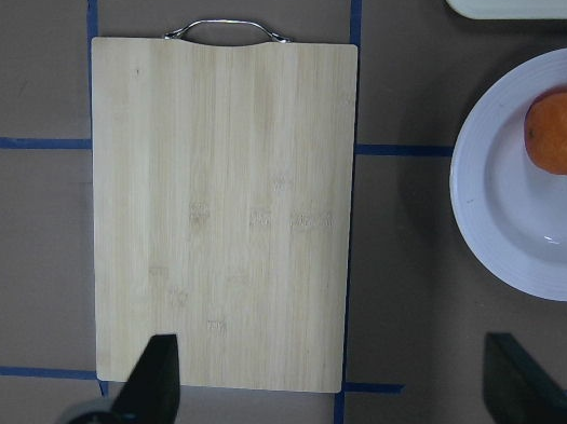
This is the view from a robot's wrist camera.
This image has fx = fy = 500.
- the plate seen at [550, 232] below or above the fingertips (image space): above
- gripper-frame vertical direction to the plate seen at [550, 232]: down
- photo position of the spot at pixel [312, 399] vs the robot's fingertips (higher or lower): lower
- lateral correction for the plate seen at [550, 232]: right
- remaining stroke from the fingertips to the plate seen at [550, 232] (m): 0.30
